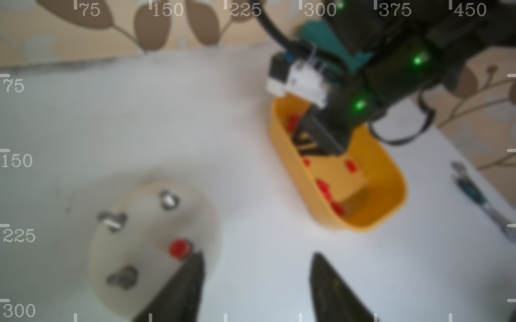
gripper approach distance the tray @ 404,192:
0.168 m
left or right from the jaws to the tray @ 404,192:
right
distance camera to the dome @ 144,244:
0.137 m
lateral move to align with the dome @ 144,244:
left: 0.086 m
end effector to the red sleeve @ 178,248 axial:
0.025 m
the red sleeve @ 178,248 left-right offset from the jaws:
left: 0.055 m
